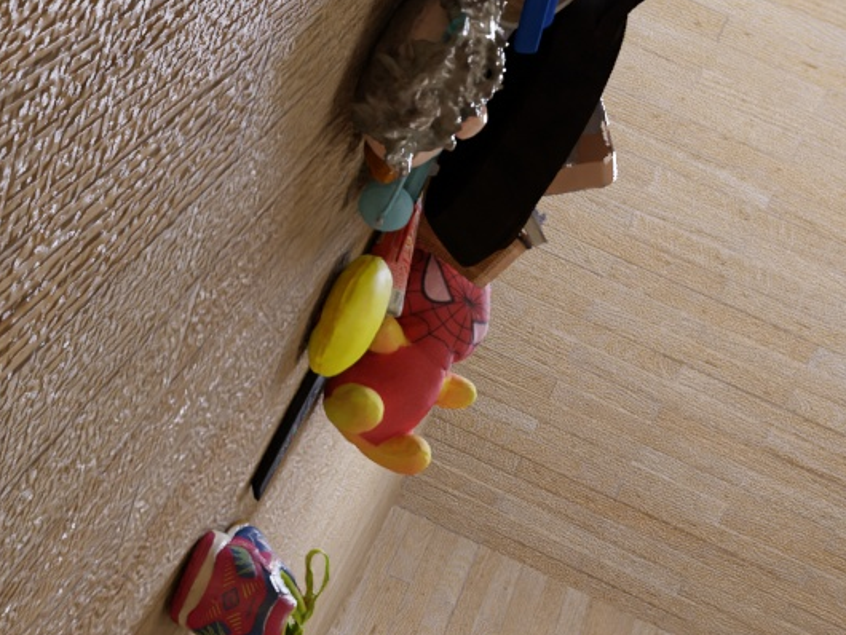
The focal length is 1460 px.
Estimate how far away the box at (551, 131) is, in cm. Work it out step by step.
Edge pixels: (551, 24), (532, 245)
Physical size ≈ 18.7 cm
Size in pixels = √((551 − 532)² + (245 − 24)²) = 222 px
Depth = focal length × physical size ÷ size in pixels = 1460 × 18.7 ÷ 222 = 123.0 cm
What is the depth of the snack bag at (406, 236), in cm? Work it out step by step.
Edge pixels: (434, 156), (396, 316)
Physical size ≈ 13.2 cm
Size in pixels = √((434 − 396)² + (316 − 156)²) = 164 px
Depth = focal length × physical size ÷ size in pixels = 1460 × 13.2 ÷ 164 = 117.5 cm
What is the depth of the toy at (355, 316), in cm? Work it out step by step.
Edge pixels: (379, 257), (324, 377)
Physical size ≈ 9.5 cm
Size in pixels = √((379 − 324)² + (377 − 257)²) = 132 px
Depth = focal length × physical size ÷ size in pixels = 1460 × 9.5 ÷ 132 = 105.1 cm
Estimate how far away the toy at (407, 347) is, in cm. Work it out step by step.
Edge pixels: (470, 281), (354, 447)
Physical size ≈ 17.9 cm
Size in pixels = √((470 − 354)² + (447 − 281)²) = 203 px
Depth = focal length × physical size ÷ size in pixels = 1460 × 17.9 ÷ 203 = 128.7 cm
